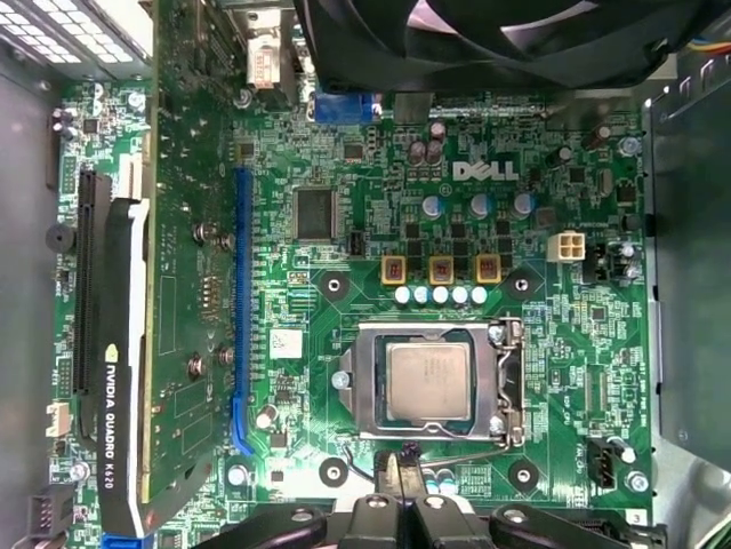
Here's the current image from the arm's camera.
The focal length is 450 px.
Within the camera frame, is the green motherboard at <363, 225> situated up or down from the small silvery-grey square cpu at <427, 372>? up
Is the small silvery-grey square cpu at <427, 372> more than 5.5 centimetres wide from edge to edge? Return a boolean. false
